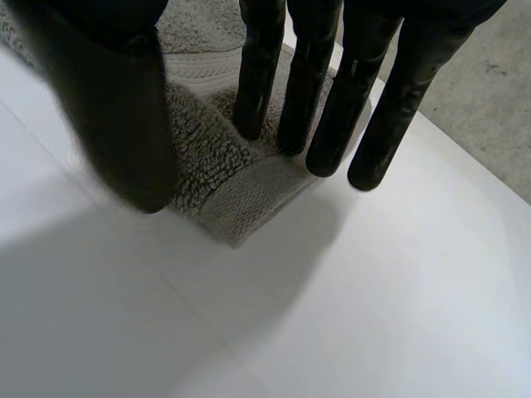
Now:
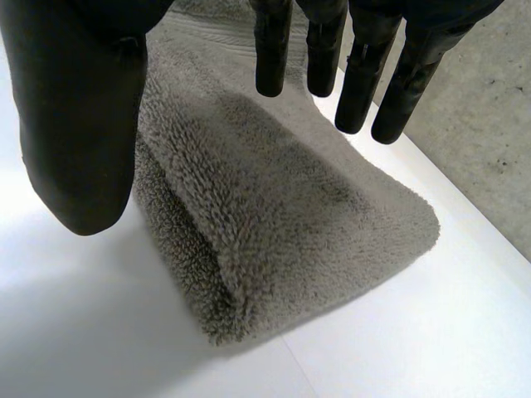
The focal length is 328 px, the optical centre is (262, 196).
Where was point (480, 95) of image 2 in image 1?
out of view
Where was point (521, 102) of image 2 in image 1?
out of view
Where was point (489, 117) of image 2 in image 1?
out of view
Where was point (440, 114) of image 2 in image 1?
out of view
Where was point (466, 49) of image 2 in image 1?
out of view
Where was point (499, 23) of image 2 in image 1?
out of view
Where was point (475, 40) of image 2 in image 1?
out of view
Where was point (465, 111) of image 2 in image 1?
out of view
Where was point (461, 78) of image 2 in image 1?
out of view
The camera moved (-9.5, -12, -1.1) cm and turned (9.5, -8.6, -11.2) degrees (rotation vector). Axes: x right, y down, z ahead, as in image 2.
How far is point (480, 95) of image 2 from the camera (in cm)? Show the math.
Same point in image 1: out of view, so can't triangulate
Depth ~ 54.1 cm
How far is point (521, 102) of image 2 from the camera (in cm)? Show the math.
Same point in image 1: out of view, so can't triangulate
Depth ~ 50.7 cm
